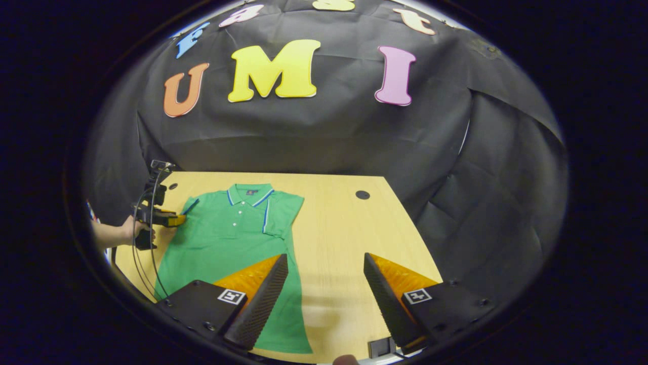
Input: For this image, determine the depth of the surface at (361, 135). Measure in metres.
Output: Approximately 0.584 metres
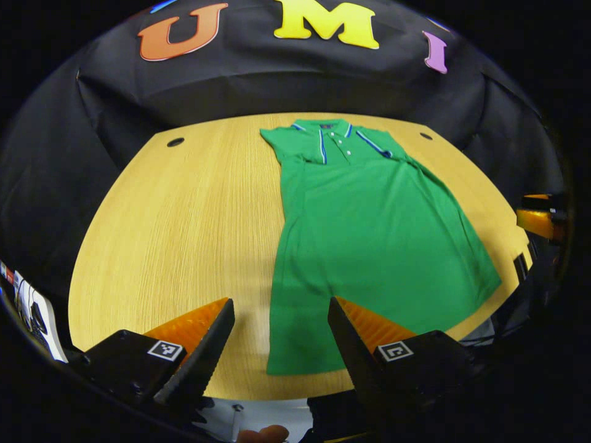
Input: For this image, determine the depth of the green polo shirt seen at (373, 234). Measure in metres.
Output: Approximately 0.130 metres
